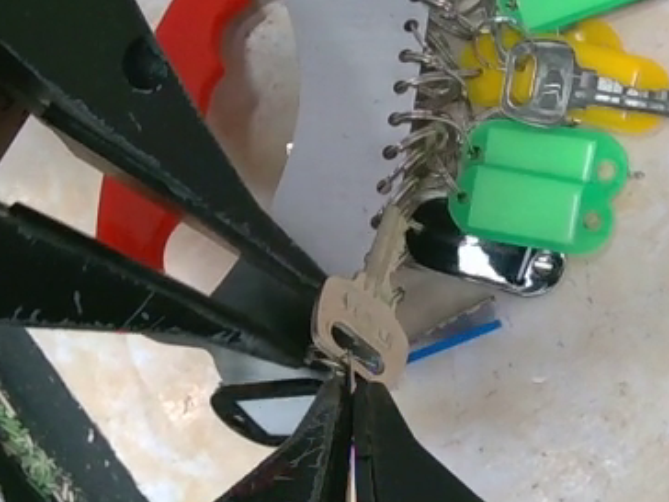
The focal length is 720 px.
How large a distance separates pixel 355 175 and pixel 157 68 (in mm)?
75

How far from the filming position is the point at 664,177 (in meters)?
0.210

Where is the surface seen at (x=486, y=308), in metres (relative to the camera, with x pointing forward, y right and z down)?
(0.219, 0.047, 0.018)

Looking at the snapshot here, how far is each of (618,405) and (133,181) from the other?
159mm

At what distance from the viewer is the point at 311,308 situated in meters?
0.159

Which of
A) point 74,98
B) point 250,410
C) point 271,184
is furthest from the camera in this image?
point 271,184

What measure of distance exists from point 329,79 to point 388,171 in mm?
30

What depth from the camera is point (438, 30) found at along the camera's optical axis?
0.210m

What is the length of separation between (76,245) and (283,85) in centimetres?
12.9

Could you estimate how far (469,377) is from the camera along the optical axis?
0.220 meters

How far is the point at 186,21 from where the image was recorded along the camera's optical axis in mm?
227

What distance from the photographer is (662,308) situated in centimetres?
21.0

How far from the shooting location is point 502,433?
0.715 feet

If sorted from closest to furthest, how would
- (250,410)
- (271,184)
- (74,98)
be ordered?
(74,98), (250,410), (271,184)

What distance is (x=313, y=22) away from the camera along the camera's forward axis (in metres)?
0.200

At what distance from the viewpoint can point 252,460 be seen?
0.232 metres

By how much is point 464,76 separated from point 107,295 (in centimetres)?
13.2

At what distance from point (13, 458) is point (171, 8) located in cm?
16.6

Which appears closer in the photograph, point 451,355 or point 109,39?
point 109,39

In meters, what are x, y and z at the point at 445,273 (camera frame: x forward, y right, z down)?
(0.215, 0.033, 0.007)

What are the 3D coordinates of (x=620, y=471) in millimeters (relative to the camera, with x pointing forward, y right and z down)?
(212, 88, 68)

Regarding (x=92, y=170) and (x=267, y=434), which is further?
(x=92, y=170)
